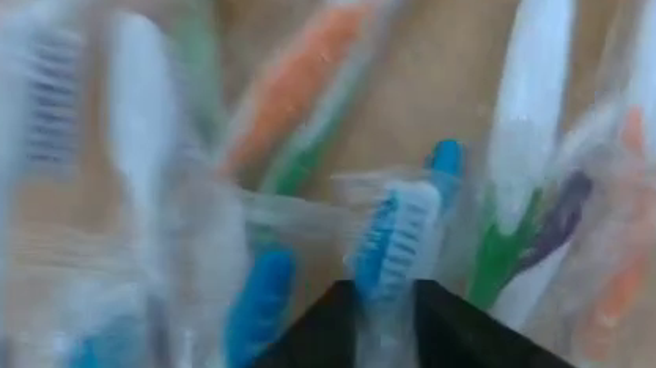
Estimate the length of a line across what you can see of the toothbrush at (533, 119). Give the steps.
Real size ≈ 1.3 cm
Endpoints: (496, 112), (558, 124)
Apparent size = √((558 − 496)² + (124 − 112)²) = 63 px
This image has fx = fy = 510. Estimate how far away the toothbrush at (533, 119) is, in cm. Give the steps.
Depth = focal length × real size ÷ apparent size = 510 × 1.3 ÷ 63 = 10.5 cm
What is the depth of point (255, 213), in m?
0.124
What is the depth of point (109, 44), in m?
0.131
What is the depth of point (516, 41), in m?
0.113
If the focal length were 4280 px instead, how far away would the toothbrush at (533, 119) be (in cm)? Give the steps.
Depth = focal length × real size ÷ apparent size = 4280 × 1.3 ÷ 63 = 88.3 cm
